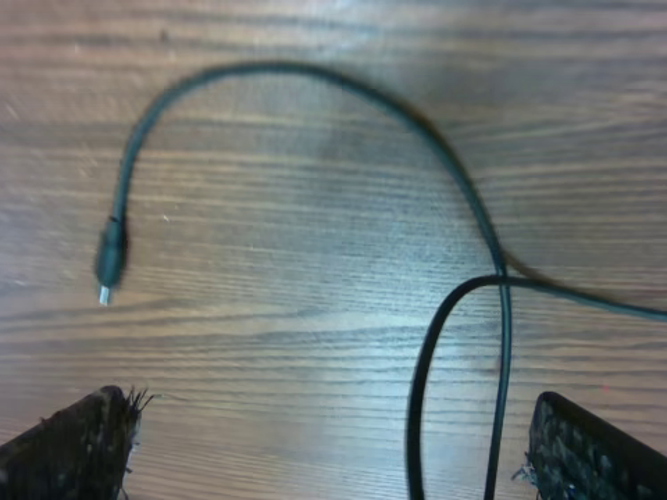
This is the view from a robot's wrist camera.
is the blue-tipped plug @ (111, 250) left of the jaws yes
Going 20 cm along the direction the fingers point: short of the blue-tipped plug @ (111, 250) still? no
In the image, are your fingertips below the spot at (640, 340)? yes
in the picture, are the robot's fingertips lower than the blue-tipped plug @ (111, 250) yes
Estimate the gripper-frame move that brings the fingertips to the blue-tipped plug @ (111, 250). 11.2 cm left / 2.2 cm down / 12.8 cm forward
